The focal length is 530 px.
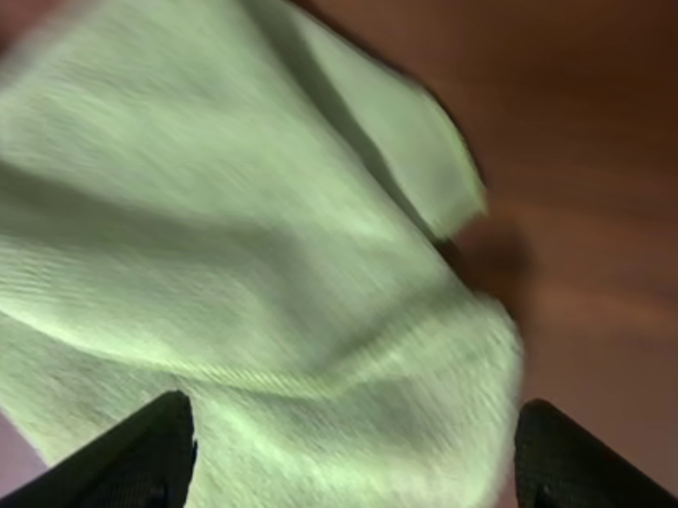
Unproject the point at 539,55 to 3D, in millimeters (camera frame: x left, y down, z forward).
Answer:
(-74, -73, 189)

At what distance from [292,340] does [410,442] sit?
0.180 feet

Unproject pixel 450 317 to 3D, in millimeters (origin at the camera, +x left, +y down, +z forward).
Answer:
(-40, 23, 185)

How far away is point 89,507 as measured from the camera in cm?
6.4

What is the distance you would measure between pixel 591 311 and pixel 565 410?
0.039m

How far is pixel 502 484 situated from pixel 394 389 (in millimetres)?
62

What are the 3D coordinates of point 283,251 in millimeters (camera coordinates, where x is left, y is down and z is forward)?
(20, -1, 192)

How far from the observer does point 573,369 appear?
19.8 centimetres

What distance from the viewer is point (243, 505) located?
0.194 meters

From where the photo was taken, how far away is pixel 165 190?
195 mm

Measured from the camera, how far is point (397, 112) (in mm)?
194

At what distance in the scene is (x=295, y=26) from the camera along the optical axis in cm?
19.3

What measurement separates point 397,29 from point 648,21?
91mm

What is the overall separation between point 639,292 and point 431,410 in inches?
3.56

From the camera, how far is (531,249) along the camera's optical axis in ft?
0.640

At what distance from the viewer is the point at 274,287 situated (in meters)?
0.189

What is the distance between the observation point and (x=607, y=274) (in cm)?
19.4

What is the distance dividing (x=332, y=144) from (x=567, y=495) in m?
0.149
